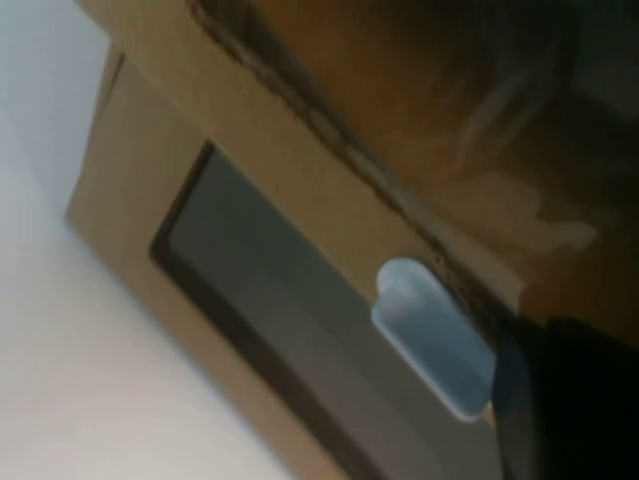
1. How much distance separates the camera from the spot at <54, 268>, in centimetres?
I'd estimate 29.8 centimetres.
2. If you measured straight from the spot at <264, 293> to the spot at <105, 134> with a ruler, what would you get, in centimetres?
That's roughly 9.6 centimetres.
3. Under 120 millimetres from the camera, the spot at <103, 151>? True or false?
False
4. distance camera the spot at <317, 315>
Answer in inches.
The camera is 9.6 inches from the spot at <317, 315>.
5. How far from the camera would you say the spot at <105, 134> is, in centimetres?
About 25.8 centimetres from the camera.
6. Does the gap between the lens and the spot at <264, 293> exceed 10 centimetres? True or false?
True
